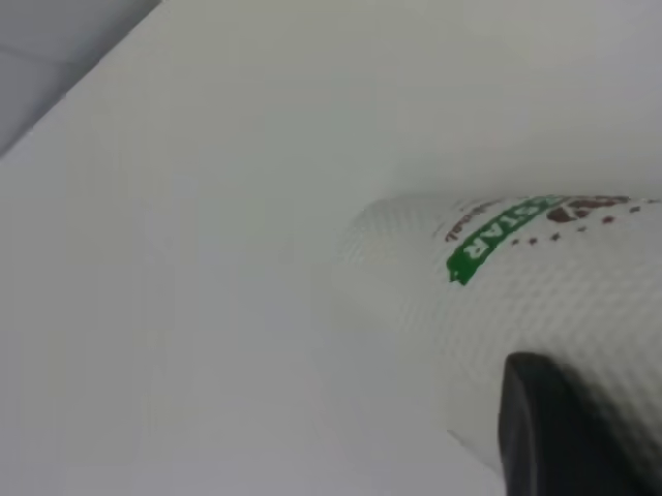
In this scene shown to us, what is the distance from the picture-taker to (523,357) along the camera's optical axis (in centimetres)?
12.2

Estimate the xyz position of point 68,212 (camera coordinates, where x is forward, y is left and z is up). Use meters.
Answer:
(0.407, 0.171, 0.028)

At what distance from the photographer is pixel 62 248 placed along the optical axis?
0.41 metres

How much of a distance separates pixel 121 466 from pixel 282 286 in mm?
158

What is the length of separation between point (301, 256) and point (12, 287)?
270mm

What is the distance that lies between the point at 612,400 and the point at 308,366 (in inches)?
7.02

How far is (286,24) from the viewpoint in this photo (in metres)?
0.30

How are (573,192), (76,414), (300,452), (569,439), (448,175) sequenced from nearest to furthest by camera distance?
(569,439)
(573,192)
(448,175)
(300,452)
(76,414)

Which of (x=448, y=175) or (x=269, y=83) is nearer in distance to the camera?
(x=448, y=175)

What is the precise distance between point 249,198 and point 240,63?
0.07 m

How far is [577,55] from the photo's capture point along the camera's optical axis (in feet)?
0.70

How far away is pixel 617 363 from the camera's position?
0.359 ft

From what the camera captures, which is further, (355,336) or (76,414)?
(76,414)

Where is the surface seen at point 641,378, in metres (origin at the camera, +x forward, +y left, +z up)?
(0.105, -0.050, -0.020)

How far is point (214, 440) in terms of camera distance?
31.1cm

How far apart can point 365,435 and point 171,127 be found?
0.648ft

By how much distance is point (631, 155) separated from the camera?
0.654 feet

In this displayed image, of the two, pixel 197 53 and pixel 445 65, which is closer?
pixel 445 65

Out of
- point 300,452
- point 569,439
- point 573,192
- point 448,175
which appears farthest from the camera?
point 300,452

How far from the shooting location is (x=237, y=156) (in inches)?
12.31

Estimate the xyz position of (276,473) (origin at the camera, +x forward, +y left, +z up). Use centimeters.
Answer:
(28.5, 2.7, -9.8)

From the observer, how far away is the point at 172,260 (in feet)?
1.12

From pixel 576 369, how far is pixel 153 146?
292 millimetres
